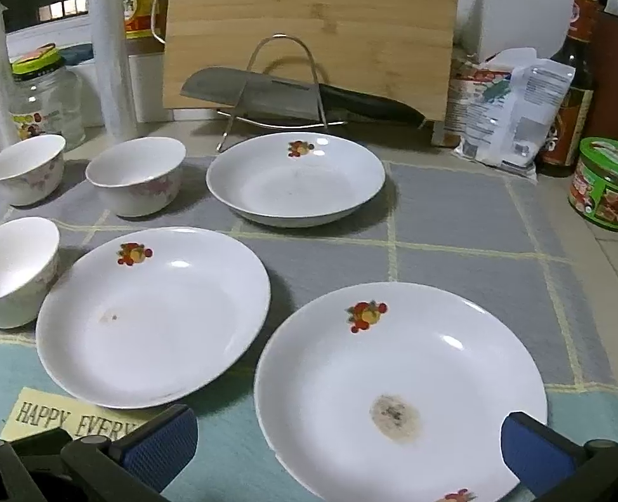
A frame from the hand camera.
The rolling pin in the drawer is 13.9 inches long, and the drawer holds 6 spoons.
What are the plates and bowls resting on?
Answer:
A grey and teal cloth or mat
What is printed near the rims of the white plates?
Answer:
A small red and yellow design, like fruit or flowers, is printed near the rims.
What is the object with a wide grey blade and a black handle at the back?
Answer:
It is a kitchen knife.
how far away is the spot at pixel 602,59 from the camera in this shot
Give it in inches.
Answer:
around 18 inches
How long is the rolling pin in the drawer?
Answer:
The rolling pin in the drawer is 13.9 inches long.
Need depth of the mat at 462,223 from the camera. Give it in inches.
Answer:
around 18 inches
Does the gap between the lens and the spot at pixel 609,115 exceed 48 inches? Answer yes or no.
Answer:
no
